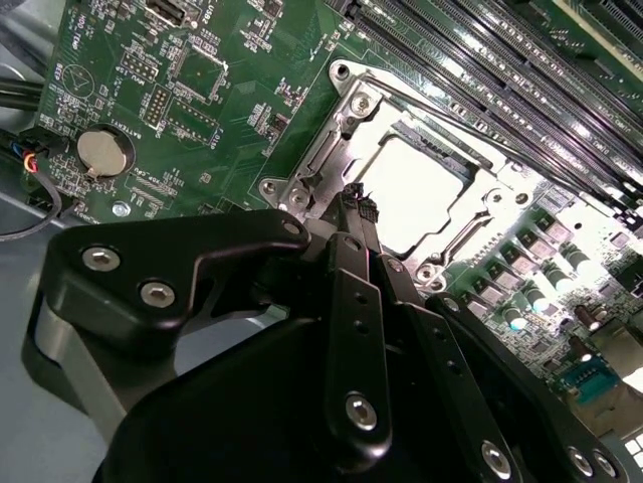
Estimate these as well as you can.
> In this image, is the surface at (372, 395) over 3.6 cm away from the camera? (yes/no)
Yes.
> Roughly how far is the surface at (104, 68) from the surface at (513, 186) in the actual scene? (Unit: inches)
Close to 6.8 in.
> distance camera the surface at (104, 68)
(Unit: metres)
About 0.152 m from the camera.
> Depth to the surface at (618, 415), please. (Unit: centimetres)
20.2 cm, roughly.
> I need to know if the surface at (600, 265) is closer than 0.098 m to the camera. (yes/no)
No.
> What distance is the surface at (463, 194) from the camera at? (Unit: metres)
It's about 0.166 m away.
